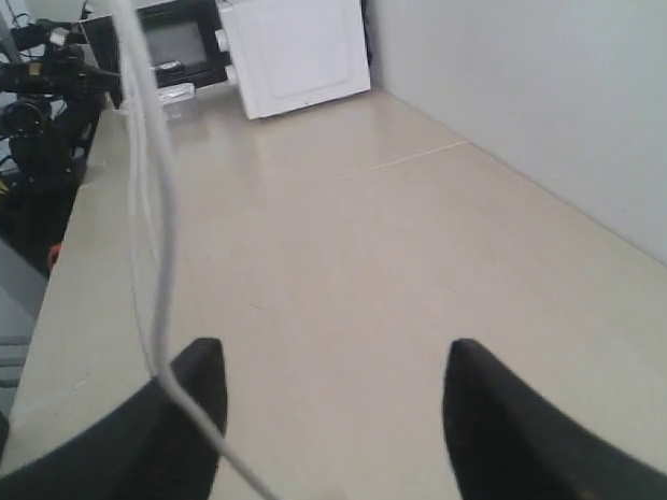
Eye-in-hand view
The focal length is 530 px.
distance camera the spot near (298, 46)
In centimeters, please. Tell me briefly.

Estimated at 117.7 cm.

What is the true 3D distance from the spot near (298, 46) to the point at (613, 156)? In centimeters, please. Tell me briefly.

Roughly 77.9 cm.

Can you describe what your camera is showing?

My two dark gripper fingers are over a long, mostly bare beige surface beside a plain wall, with a white boxy object at the far end, dark machinery at the far left and a pale cable hanging close to the camera.

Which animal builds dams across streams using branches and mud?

The beaver

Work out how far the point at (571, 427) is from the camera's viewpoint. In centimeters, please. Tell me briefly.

About 8.3 cm from the camera.

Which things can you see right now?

Beige surface, wall, white boxy object, pale cable, dark machinery, gripper fingers

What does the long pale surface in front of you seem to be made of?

Wood or laminate

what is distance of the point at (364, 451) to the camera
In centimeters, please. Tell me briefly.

44.8 cm.

